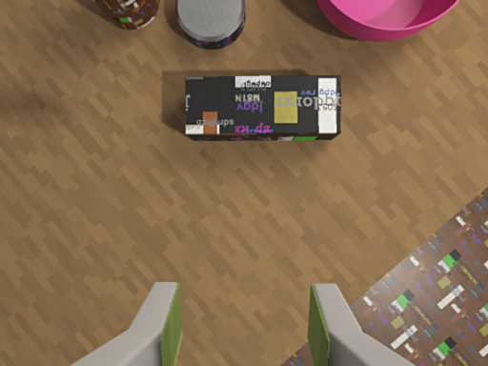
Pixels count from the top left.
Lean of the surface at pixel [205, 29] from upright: 90 degrees
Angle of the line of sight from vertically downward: 2 degrees
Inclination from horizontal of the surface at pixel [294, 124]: 0 degrees
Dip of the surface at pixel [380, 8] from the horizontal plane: 0 degrees
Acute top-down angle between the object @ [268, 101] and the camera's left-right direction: 0 degrees
